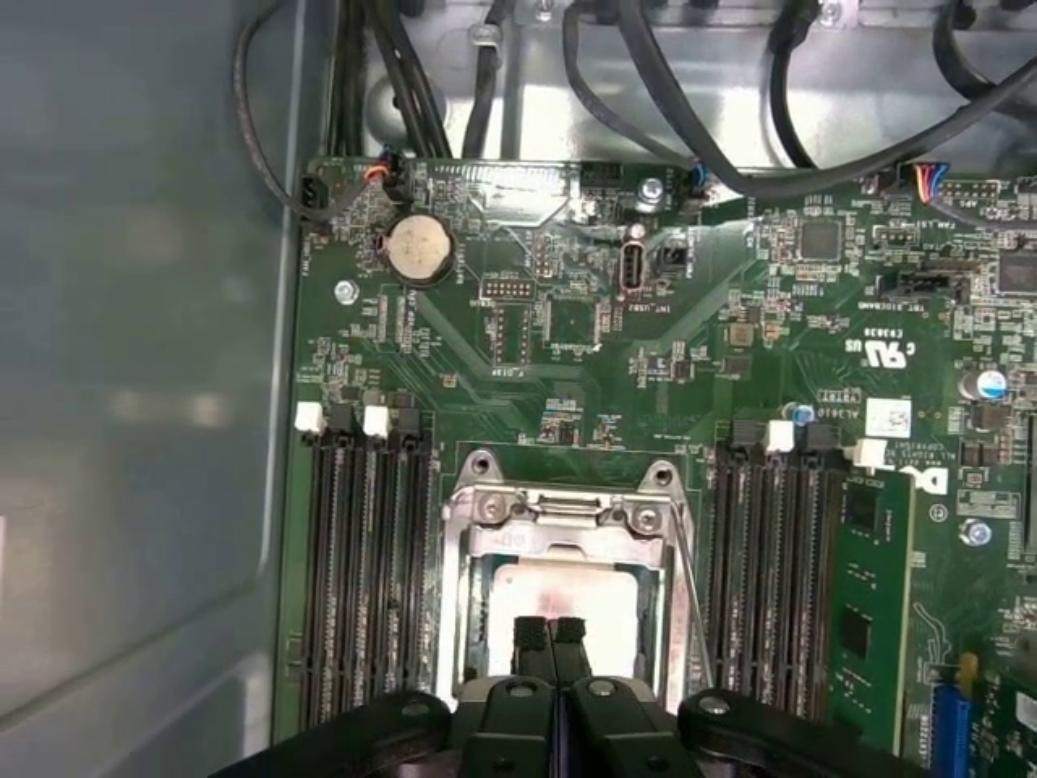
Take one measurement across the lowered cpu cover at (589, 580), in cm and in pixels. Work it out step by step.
Physical size: about 7.7 cm
Edges: (440, 575), (695, 584)
Size in the image = sqrt((695 - 440)^2 + (584 - 575)^2) = 255 px
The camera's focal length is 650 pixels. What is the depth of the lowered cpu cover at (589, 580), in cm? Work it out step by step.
Distance from the camera = focal length * physical size / size in the image = 650 * 7.7 / 255 = 19.6 cm
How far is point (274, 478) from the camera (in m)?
0.20
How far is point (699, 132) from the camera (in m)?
0.16
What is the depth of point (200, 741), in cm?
17.2
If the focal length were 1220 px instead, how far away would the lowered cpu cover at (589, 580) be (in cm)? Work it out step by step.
Distance from the camera = focal length * physical size / size in the image = 1220 * 7.7 / 255 = 36.8 cm
